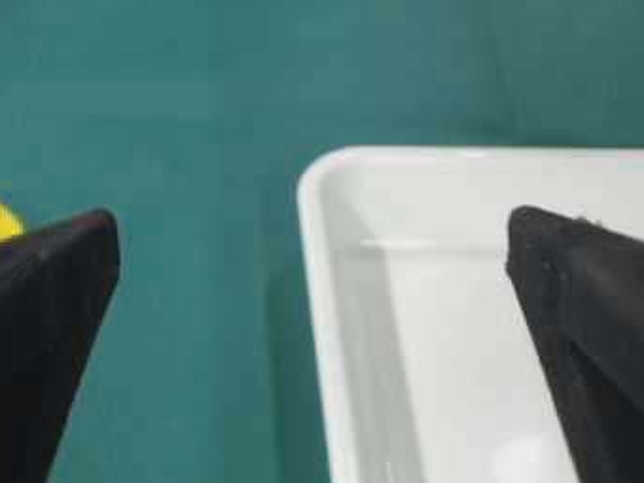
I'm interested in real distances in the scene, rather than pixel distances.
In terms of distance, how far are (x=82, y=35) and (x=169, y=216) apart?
5.56 inches

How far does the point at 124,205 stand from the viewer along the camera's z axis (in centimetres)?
53.9

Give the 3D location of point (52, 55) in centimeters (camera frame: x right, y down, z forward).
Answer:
(-13.4, -9.2, 61.0)

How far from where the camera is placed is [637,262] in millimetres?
123

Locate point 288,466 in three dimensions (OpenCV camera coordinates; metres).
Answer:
(-0.012, 0.082, 0.449)

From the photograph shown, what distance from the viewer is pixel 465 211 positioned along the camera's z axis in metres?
0.53

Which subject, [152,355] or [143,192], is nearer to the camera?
[152,355]

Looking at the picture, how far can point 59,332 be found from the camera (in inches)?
5.29

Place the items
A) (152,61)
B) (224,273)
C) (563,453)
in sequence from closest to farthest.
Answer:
(563,453) < (224,273) < (152,61)

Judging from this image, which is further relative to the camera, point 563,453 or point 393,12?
point 393,12

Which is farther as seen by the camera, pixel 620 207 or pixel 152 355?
pixel 620 207

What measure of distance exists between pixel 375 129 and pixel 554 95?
0.10 metres

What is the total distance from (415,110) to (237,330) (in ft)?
0.57

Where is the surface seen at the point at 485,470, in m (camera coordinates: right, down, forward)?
(0.061, 0.085, 0.457)

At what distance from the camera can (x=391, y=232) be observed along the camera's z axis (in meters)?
0.53

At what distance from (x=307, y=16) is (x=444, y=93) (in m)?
0.09

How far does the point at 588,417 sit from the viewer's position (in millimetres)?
130

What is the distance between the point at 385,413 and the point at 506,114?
8.18 inches

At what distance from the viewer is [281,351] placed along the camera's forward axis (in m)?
0.49

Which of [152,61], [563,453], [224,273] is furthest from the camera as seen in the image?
[152,61]

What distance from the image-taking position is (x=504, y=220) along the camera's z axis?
533 millimetres

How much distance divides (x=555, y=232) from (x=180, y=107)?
46.9 cm

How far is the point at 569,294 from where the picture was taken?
5.22 inches
